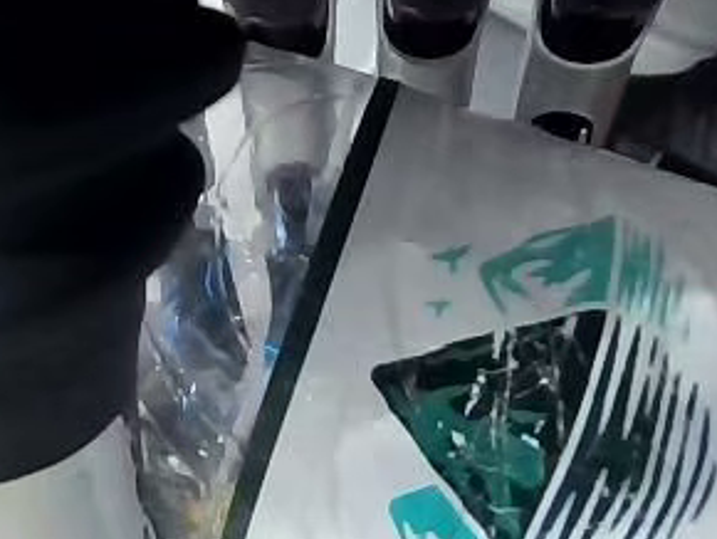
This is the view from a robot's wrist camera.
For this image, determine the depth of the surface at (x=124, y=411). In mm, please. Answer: Roughly 76 mm.
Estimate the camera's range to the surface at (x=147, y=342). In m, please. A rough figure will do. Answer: About 0.09 m.
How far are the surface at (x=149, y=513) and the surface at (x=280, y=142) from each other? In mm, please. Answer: Just about 47 mm.
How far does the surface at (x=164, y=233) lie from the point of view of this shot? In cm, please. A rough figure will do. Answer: Estimated at 6 cm.
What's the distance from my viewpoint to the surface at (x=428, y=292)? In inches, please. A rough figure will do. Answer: 3 in or so.
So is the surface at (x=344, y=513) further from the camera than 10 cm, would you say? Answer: No
